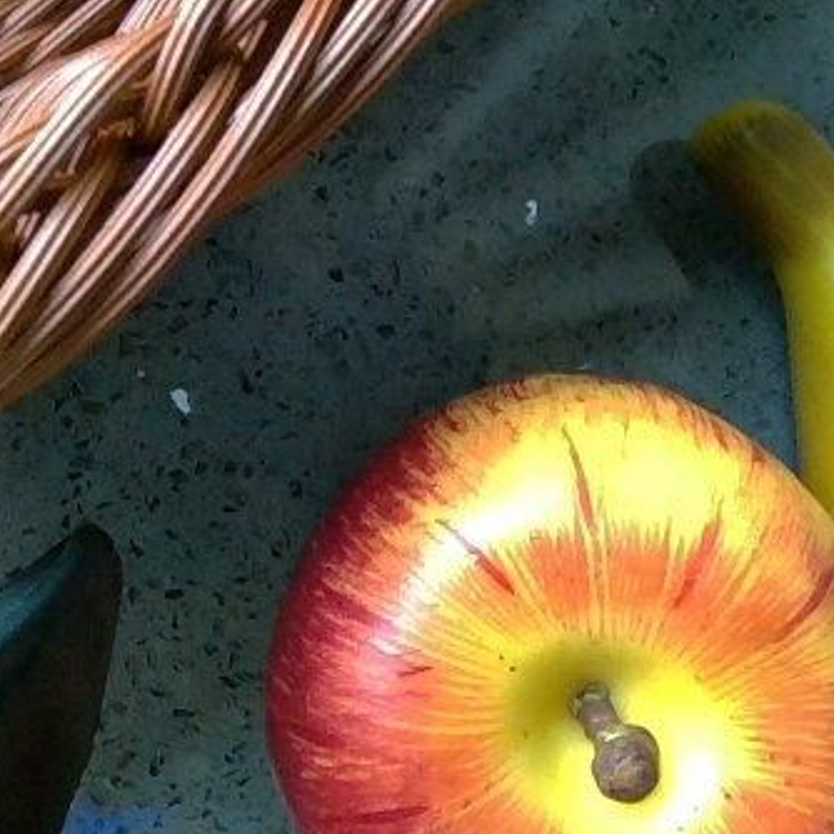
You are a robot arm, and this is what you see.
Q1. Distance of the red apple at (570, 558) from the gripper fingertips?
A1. 0.6 centimeters, roughly.

